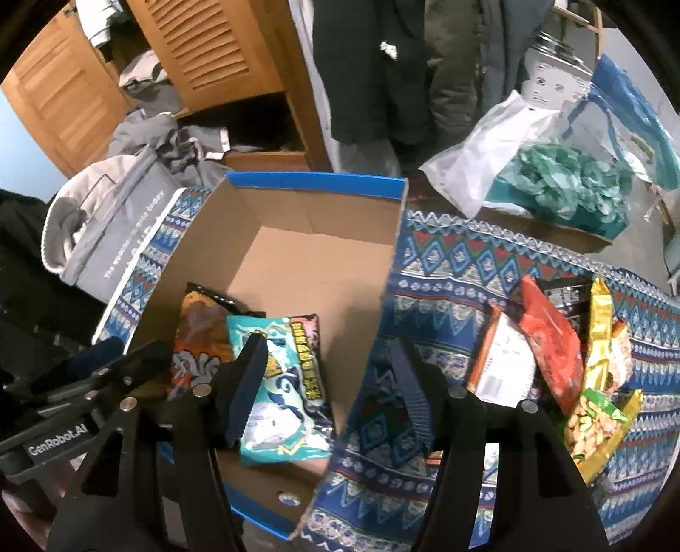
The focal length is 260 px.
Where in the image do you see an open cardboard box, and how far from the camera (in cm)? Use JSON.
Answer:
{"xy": [315, 238], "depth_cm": 35.3}

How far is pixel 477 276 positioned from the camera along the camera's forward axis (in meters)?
0.26

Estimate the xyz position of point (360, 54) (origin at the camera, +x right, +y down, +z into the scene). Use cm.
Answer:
(5.5, -38.5, 33.4)

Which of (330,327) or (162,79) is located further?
(162,79)

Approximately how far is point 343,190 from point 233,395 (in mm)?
227

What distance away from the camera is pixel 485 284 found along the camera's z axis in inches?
10.01

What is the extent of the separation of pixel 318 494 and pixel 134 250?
0.56 metres

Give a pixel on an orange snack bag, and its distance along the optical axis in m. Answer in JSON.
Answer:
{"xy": [200, 336], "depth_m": 0.247}

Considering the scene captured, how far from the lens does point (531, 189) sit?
0.29 metres

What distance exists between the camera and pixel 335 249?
0.34 m

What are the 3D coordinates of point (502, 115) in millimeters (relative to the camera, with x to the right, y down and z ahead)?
(287, -263, 301)

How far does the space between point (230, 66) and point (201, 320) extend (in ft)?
2.07

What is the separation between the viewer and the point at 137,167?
0.41m

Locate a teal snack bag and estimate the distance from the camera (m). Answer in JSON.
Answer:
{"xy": [289, 395], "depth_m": 0.239}

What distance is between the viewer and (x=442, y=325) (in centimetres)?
24.4

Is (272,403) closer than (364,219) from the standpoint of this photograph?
Yes

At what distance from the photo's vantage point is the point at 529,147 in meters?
0.30

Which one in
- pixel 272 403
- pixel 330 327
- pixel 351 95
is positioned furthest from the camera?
pixel 351 95

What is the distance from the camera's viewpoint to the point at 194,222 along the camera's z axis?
0.895 ft

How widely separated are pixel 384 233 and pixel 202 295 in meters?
0.22
